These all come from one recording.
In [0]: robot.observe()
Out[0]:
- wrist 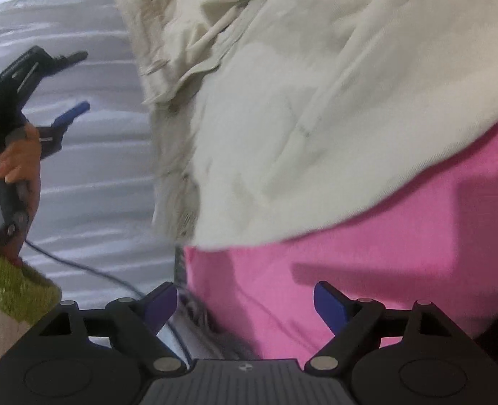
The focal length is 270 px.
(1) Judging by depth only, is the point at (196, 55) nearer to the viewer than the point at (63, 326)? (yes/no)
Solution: no
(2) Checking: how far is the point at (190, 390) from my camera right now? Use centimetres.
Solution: 4.4 cm
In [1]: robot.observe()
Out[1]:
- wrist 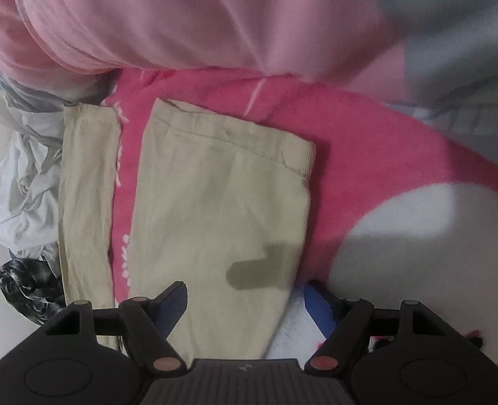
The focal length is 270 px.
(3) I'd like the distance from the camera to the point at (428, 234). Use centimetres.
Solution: 10.0 cm
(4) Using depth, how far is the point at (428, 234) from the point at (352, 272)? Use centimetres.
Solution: 4.5 cm
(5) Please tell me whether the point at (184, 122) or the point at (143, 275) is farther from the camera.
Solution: the point at (143, 275)
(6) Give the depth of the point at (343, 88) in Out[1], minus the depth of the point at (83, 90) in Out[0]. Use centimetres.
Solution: -80.3 cm
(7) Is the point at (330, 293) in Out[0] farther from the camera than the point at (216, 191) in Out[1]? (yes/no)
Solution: no
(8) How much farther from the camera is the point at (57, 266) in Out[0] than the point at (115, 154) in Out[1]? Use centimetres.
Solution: 63.7 cm
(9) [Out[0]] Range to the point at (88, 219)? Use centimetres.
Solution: 102.3 cm
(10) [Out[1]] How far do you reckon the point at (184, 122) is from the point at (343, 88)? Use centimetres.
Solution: 12.5 cm
